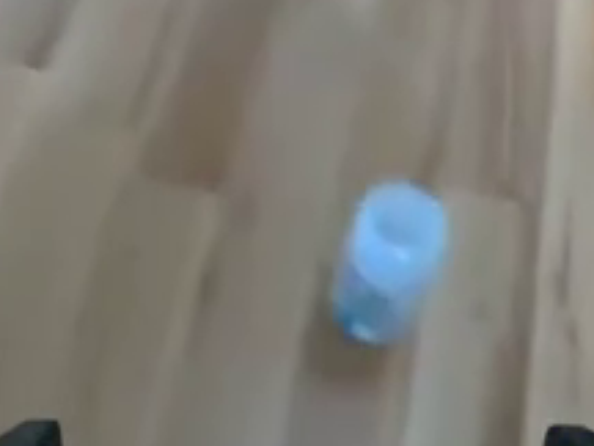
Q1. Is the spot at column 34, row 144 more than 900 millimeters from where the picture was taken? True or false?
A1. False

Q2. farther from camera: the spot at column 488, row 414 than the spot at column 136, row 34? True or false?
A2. False

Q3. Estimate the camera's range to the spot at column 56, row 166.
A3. About 379 millimeters

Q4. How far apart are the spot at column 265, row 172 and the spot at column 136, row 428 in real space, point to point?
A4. About 126 millimeters

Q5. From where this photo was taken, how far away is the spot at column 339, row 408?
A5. About 336 millimeters

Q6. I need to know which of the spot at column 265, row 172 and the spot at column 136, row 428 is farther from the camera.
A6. The spot at column 265, row 172

